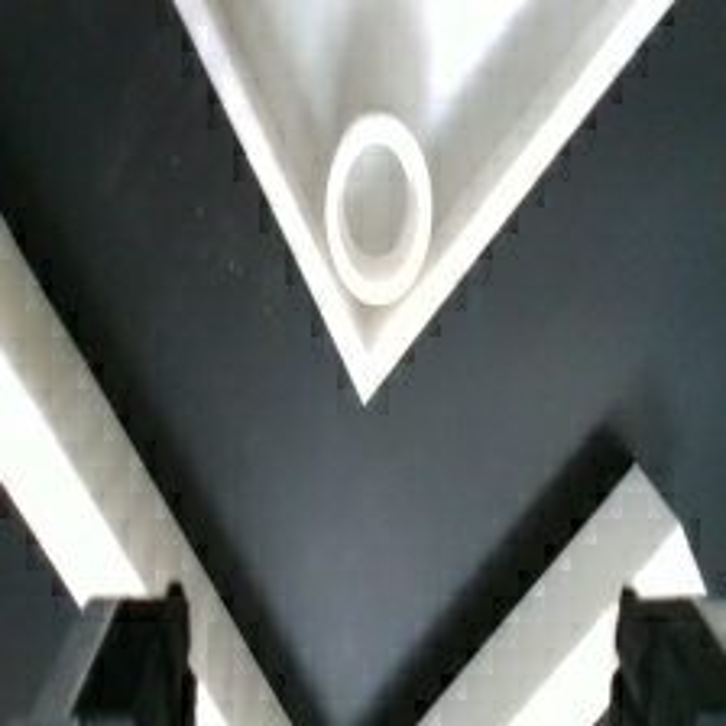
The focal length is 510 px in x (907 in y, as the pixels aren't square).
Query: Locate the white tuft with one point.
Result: no white tuft in view
Query: Locate a round corner socket with one point.
Result: (380, 202)
Query: please estimate depth for the surface at (105, 50)
I need it in m.
Result: 0.170
